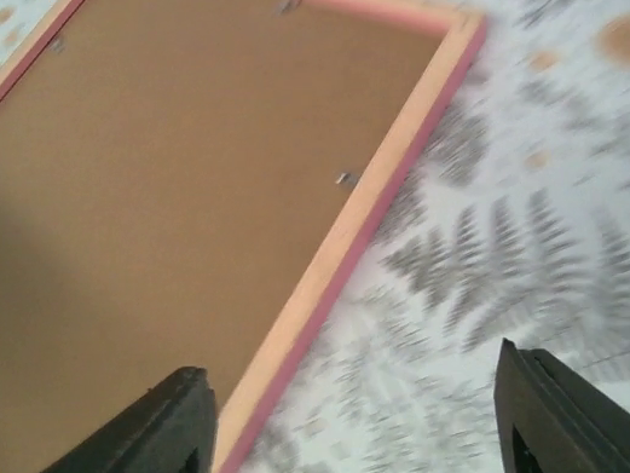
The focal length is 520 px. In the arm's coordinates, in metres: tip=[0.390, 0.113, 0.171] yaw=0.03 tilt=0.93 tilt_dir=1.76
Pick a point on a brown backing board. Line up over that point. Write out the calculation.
Brown backing board: at (104, 247)
Going straight down, the gripper lands at: (436, 442)
Gap right in the picture ≈ -0.200 m
Gap up in the picture ≈ 0.115 m
Picture right, in the arm's axes = (cos(yaw), sin(yaw)) = (cos(0.03), sin(0.03)) = (1.000, 0.030)
Picture up, in the arm's axes = (-sin(yaw), cos(yaw)) = (-0.030, 1.000)
Move = gap right × picture right + gap up × picture up = -0.200 × (1.000, 0.030) + 0.115 × (-0.030, 1.000) = (-0.203, 0.109) m
New position = tip + move = (0.390, 0.113) + (-0.203, 0.109) = (0.187, 0.222) m
Length of the move = √((-0.203)² + 0.109²) = 0.230 m
Lined up to begin with (within 0.02 m)? 0.230 ≥ 0.02, so no
